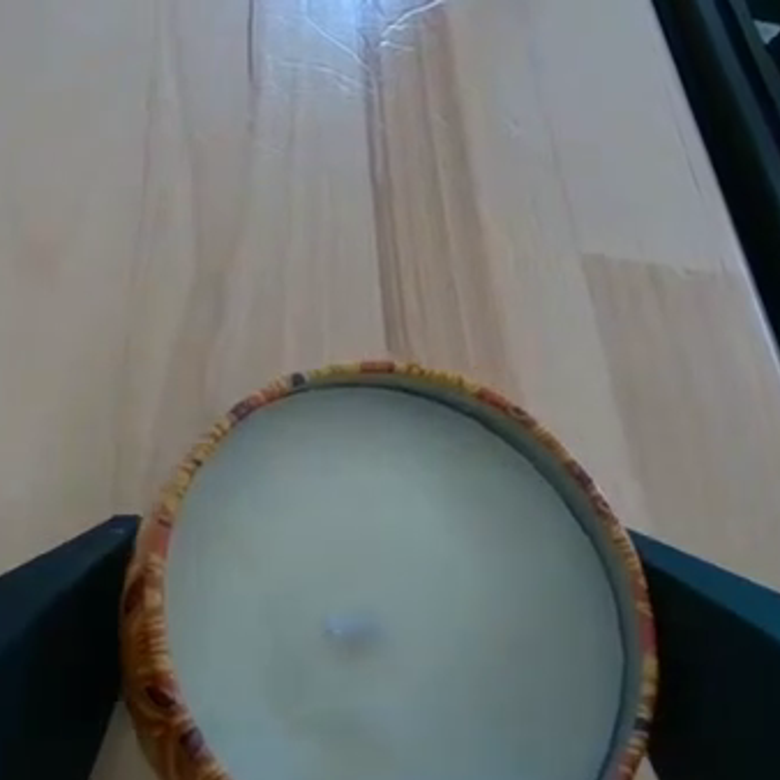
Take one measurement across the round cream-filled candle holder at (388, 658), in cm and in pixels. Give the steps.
Actual size ~ 5.9 cm
Opposite edges: (123, 593), (647, 596)
Size in the image = sqrt((647 - 123)**2 + (596 - 593)**2) = 524 px
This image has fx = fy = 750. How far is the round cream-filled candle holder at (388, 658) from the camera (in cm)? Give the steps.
Depth = focal length * actual size / size in the image = 750 * 5.9 / 524 = 8.4 cm
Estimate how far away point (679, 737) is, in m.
0.083
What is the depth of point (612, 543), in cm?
9.0
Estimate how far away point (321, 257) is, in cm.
13.7
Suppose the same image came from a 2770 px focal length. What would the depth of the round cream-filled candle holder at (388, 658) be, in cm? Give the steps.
Depth = focal length * actual size / size in the image = 2770 * 5.9 / 524 = 31.2 cm
